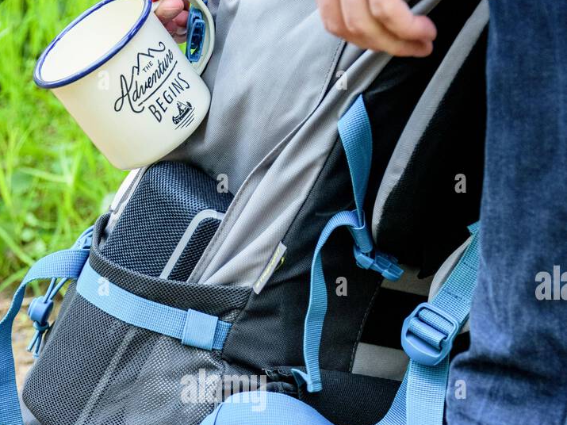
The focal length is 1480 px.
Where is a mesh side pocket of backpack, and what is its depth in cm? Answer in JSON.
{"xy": [126, 388], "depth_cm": 91.8}
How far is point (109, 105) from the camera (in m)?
0.90
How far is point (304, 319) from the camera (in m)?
0.91
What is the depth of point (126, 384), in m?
0.92
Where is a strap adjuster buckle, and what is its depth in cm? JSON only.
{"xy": [428, 334], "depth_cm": 86.8}
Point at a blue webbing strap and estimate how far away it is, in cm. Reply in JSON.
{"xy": [354, 224], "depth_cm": 87.7}
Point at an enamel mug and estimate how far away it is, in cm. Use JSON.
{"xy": [129, 78], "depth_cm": 89.2}
